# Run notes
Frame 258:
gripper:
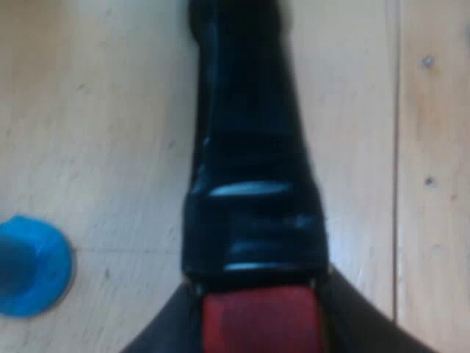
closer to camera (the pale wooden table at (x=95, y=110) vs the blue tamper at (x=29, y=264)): the blue tamper
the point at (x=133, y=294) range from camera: 9.1 inches
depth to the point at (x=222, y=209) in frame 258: 3.7 inches
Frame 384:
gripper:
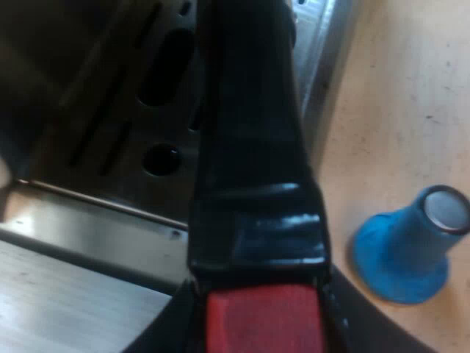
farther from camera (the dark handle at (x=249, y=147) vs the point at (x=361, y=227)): the point at (x=361, y=227)
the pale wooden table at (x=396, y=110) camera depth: 11.8 inches
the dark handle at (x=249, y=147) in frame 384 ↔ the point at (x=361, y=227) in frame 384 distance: 6.7 inches
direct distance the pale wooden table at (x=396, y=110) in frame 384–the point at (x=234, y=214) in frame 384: 9.6 inches
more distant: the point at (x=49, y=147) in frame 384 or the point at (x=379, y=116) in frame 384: the point at (x=379, y=116) in frame 384
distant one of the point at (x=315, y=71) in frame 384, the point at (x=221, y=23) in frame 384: the point at (x=315, y=71) in frame 384
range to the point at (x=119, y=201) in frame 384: 8.0 inches
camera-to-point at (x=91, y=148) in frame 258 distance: 10.1 inches
